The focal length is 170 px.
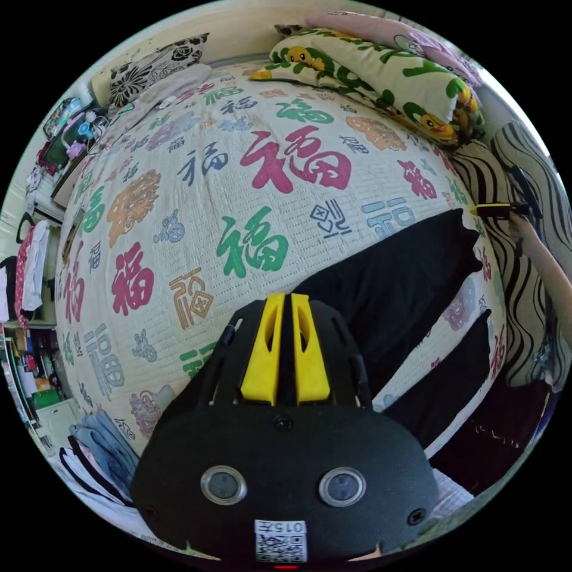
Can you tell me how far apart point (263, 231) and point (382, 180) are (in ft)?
1.141

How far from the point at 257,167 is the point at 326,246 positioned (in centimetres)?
24.4

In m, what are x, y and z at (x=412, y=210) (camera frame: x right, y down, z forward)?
(0.323, -0.215, 0.343)

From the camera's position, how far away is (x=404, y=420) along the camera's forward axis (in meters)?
0.275

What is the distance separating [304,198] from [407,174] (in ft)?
1.227

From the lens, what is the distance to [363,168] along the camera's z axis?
1.123ft

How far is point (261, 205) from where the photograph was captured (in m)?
0.303

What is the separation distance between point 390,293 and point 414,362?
177mm

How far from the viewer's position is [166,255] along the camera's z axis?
0.938ft

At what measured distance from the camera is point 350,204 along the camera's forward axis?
322 millimetres

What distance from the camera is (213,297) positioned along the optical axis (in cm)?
28.1

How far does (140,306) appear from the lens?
0.270 metres

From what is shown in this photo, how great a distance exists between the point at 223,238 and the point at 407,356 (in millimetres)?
441

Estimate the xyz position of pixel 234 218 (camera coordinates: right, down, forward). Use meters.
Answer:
(-0.108, -0.141, 0.297)

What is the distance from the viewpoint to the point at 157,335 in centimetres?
26.7

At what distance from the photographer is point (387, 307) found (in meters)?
0.286

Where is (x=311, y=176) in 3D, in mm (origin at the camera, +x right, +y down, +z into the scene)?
(49, -255, 321)

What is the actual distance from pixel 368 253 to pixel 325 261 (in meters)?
0.094
